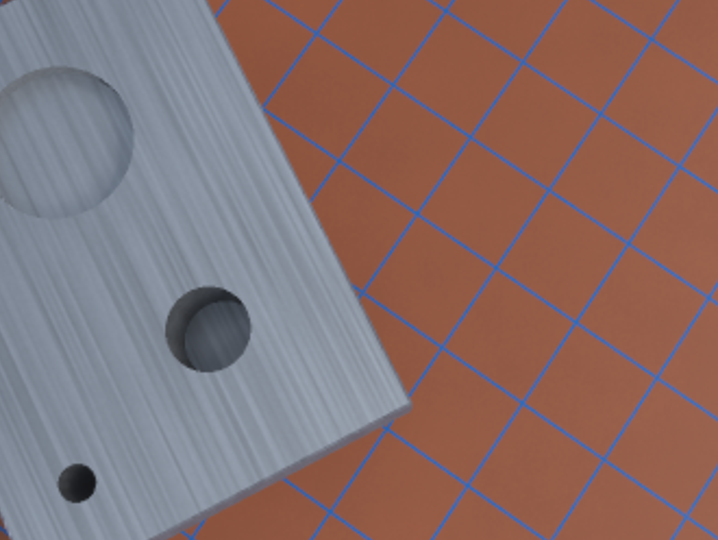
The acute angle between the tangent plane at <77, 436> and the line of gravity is 90°.
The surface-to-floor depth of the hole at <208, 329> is 1 inch.
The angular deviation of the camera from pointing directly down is 7°.
